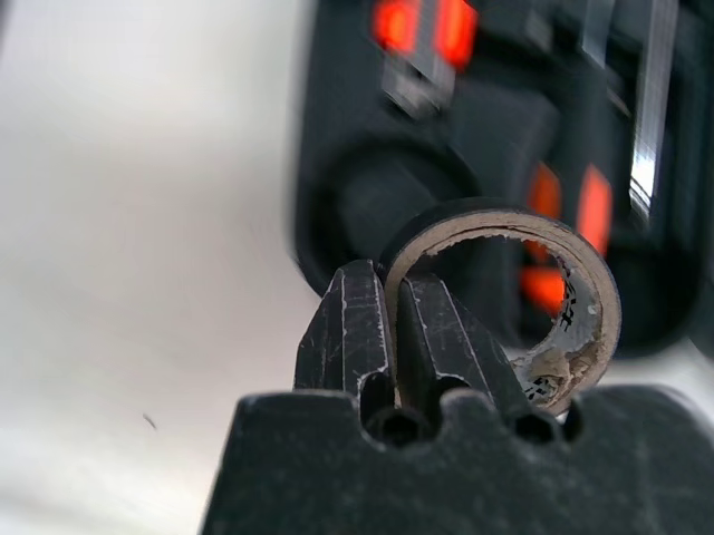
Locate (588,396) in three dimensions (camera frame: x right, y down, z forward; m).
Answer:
(0.034, 0.019, 0.063)

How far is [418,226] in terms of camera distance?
0.109m

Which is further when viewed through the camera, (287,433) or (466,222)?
(466,222)

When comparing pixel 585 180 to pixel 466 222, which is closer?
pixel 466 222

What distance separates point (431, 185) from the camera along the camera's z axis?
139 mm

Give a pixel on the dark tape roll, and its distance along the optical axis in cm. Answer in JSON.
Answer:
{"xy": [501, 301], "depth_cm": 12.9}

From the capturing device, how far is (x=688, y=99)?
151mm

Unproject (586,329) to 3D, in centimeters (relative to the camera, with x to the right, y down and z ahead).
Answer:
(5.2, 1.4, 9.8)

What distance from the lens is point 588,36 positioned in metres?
0.149

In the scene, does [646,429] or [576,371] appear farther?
[576,371]

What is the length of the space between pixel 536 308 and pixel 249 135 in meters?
0.111

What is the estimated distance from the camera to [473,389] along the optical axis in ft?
0.207

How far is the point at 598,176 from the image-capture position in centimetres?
14.3

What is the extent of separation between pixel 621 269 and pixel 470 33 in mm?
97

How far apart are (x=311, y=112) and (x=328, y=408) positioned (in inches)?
3.80

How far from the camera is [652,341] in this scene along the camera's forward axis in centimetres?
13.3

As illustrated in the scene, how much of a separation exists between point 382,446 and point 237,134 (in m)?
0.127

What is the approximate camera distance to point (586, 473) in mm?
52
